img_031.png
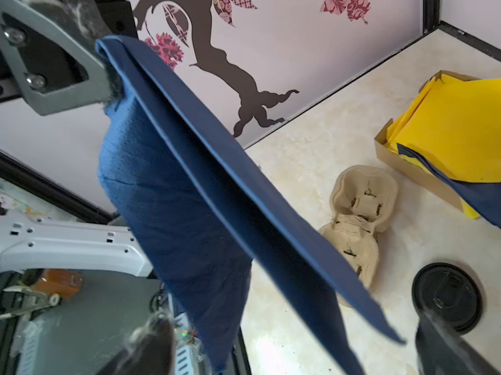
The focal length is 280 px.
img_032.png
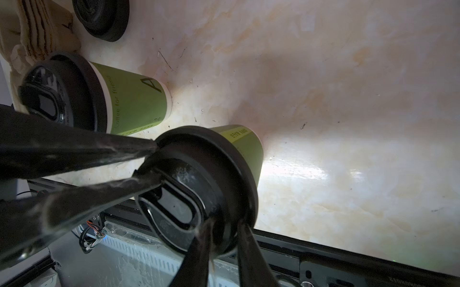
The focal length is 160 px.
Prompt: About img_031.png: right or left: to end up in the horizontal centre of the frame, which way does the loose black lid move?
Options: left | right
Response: left

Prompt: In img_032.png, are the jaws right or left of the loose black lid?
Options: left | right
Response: right

